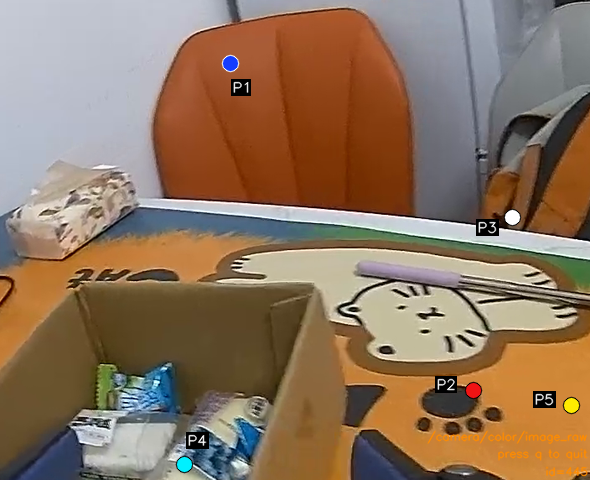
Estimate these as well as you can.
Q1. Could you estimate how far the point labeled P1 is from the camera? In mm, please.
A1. 1173

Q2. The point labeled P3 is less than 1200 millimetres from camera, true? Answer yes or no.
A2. Yes

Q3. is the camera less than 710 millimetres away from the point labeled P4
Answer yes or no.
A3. Yes

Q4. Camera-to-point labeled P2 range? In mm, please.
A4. 386

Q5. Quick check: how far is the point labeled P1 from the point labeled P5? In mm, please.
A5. 973

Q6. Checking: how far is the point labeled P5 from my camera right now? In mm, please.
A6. 357

